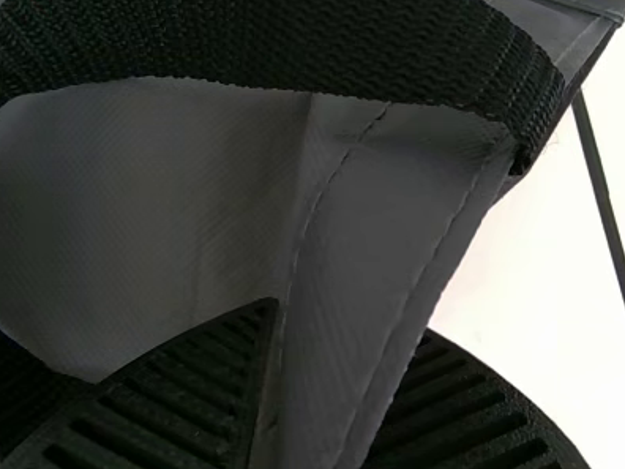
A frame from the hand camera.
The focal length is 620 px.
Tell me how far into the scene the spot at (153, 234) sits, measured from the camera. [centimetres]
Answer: 27.6
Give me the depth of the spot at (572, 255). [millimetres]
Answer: 478
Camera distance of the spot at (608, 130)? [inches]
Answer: 20.4
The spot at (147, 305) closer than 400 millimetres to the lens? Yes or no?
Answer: Yes.
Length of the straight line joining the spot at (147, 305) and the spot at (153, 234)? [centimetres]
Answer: 3.1
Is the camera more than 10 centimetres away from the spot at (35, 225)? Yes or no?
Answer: Yes.
